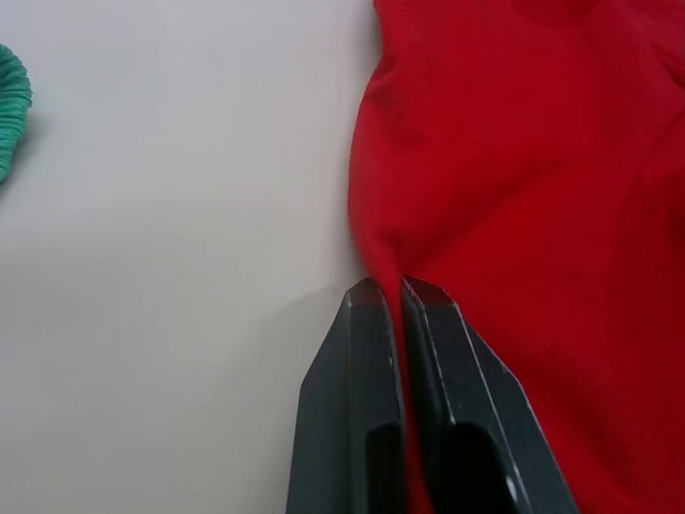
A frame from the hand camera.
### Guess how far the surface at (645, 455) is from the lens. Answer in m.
Roughly 0.080 metres

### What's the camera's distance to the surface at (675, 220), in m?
Roughly 0.113 metres

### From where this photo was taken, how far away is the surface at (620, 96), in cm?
Roughly 13.7 centimetres

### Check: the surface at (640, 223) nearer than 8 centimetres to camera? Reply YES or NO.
NO

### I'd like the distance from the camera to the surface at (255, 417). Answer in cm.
Roughly 8.7 centimetres

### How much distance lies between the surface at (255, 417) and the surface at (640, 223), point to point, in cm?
Roughly 11.1 centimetres

